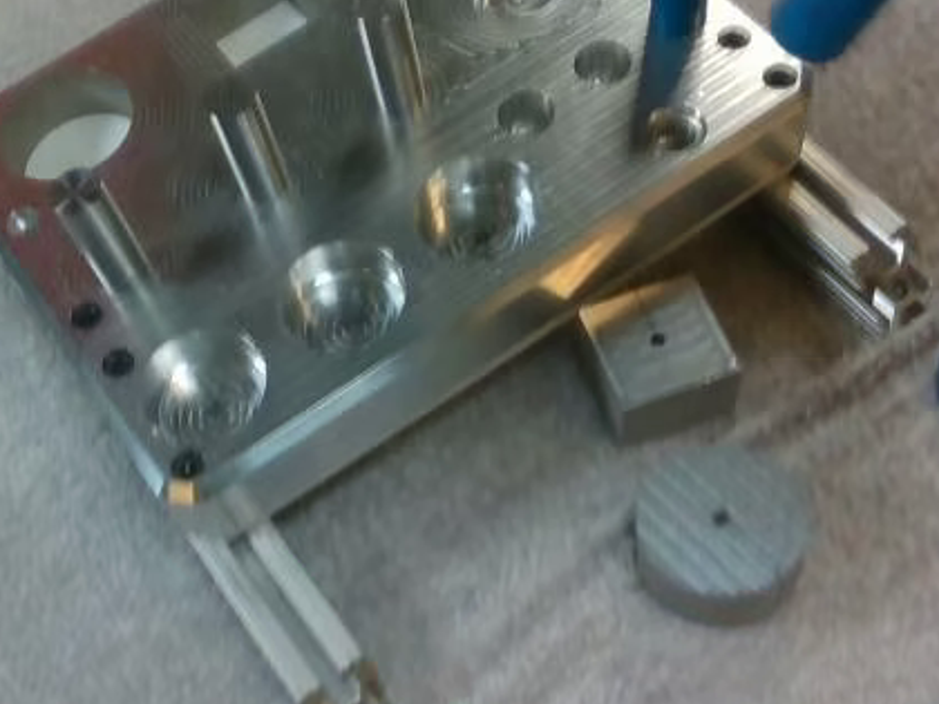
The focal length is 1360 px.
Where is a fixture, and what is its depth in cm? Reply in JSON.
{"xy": [387, 211], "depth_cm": 43.6}
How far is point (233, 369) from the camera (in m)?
0.421
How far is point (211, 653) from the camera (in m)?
0.438
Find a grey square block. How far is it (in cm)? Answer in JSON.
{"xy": [660, 354], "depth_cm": 42.8}
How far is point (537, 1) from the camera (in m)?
0.465
